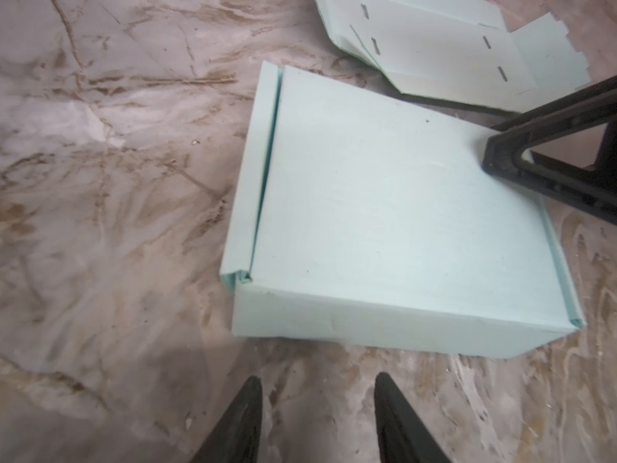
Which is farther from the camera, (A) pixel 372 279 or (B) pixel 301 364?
(B) pixel 301 364

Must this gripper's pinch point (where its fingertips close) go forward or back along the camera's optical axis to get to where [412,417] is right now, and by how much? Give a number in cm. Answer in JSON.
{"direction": "back", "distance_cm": 2.3}

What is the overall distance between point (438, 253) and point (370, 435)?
80 millimetres

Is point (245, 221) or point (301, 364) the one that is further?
point (301, 364)

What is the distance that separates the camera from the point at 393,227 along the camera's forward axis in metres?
0.106

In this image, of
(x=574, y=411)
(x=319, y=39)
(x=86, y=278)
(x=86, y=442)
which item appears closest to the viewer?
(x=86, y=442)

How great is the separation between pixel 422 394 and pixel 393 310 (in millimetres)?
61

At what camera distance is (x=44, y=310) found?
10.4cm

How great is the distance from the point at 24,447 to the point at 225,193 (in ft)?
0.374

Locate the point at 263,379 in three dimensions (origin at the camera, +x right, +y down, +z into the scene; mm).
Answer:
(-19, 60, 111)

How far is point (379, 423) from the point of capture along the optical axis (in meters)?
0.084

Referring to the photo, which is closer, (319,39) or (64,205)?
(64,205)

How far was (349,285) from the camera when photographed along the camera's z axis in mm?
92

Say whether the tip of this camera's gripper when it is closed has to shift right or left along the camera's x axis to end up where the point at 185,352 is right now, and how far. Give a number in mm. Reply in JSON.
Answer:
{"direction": "left", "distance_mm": 54}

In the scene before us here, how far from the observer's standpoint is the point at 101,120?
0.467ft

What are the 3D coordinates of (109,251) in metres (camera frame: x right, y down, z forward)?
(-0.087, 0.009, 0.118)

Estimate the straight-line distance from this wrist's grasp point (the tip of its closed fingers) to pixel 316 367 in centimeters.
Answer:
2.6

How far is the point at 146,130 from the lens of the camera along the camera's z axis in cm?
14.6

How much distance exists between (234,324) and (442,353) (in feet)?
0.353

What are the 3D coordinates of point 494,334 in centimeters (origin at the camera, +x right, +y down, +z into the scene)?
(8.3, 4.3, 11.1)

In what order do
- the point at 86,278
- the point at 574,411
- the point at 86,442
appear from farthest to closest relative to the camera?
the point at 574,411 → the point at 86,278 → the point at 86,442

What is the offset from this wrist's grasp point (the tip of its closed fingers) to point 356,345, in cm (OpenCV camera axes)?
(2.1, -0.2, 3.4)

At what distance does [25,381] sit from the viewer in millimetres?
95

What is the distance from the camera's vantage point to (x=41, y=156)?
128mm

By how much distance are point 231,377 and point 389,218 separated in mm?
91

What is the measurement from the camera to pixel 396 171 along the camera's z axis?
0.119 meters

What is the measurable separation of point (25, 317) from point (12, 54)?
0.132m
